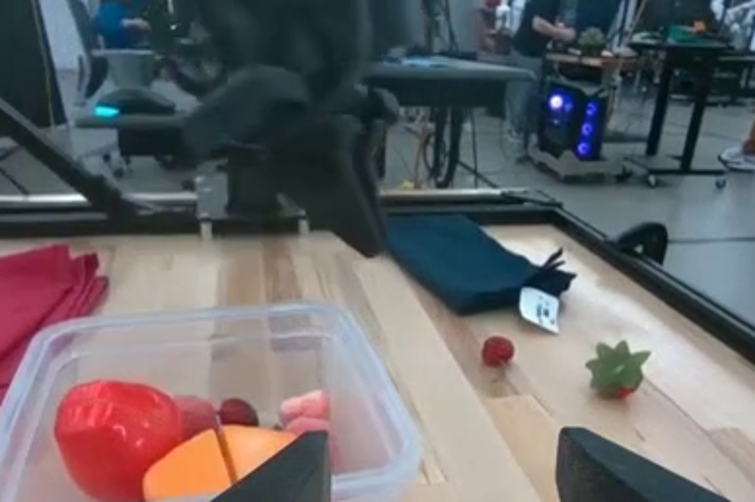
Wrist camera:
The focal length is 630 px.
Sideways move to line up with the small red ball at pixel (497, 347), please.
Options: 2.7 inches right | 2.7 inches left

2.7 inches right

how far forward must the claw go to be level with the red tomato at pixel (117, 419)
Options: 6.5 inches | 12.3 inches

6.5 inches

Should the hand be moved left or right to match up with the red tomato at pixel (117, 419)?
Options: left | right

left

